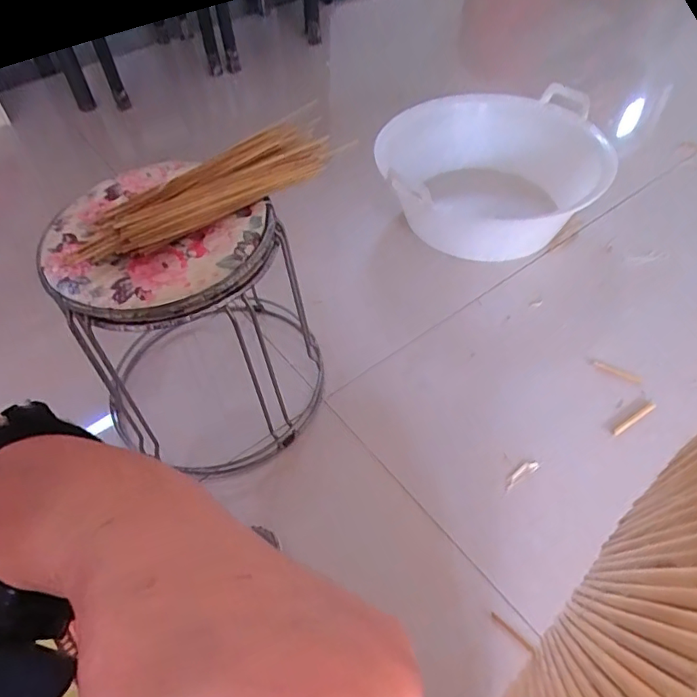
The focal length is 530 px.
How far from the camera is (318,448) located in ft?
2.819

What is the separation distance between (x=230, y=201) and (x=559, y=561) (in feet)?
2.177

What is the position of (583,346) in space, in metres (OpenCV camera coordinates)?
(0.423, -0.004, 0.950)

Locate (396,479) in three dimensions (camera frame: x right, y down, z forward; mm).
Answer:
(76, 205, 823)

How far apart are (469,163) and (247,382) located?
29.30 inches

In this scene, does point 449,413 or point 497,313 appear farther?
point 497,313

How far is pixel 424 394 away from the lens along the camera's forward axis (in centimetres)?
90.2

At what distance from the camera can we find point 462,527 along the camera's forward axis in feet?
2.552

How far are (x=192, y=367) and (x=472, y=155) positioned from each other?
0.817 meters

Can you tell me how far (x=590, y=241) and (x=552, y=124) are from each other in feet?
0.905

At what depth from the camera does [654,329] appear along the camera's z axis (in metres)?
0.978

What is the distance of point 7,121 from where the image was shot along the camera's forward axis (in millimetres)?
1503

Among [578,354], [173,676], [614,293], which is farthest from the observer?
[614,293]

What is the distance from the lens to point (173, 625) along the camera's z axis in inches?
4.77

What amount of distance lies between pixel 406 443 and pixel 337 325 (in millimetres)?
444

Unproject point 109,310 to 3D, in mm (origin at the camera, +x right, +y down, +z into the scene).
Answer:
(-270, -42, 595)

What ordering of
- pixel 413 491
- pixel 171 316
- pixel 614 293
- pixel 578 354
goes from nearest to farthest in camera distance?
1. pixel 171 316
2. pixel 413 491
3. pixel 578 354
4. pixel 614 293

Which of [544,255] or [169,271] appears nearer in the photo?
[169,271]

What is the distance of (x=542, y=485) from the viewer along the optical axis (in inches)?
31.15

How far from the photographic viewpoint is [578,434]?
835 mm

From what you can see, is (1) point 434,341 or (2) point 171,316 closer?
(2) point 171,316

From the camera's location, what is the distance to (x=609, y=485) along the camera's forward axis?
0.777m

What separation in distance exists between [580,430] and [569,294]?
0.321 m
